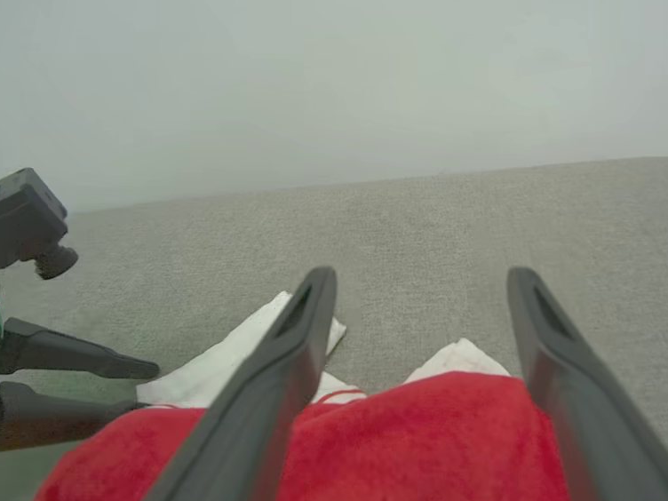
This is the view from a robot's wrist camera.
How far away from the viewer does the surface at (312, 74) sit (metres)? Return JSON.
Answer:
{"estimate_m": 0.569}
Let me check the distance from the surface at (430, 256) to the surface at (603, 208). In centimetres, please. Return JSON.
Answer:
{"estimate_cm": 16.1}
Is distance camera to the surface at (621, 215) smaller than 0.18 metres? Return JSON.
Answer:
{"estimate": false}
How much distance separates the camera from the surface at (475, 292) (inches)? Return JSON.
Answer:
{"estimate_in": 11.2}
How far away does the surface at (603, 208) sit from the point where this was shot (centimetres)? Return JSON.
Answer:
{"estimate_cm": 33.6}
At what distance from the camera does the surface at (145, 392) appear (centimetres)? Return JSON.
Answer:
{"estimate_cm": 28.2}
